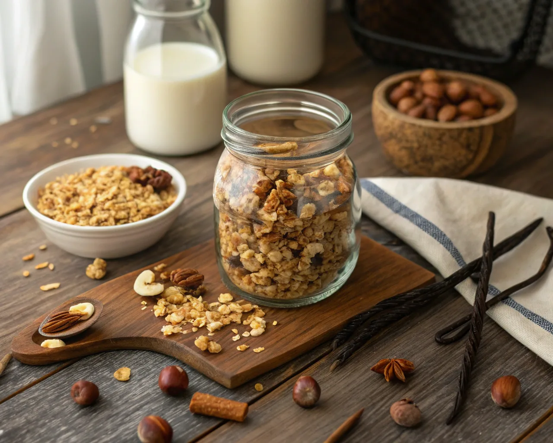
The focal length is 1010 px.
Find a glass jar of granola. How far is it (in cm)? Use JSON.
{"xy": [286, 197], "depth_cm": 60.7}
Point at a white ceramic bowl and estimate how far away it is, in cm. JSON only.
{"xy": [104, 233], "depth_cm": 66.4}
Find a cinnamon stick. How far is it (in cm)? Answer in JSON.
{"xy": [217, 407], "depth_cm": 56.8}
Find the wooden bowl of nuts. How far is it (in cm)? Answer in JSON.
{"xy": [443, 121], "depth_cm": 78.2}
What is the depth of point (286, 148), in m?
0.605
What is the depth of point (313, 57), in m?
0.951
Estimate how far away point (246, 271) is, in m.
0.633
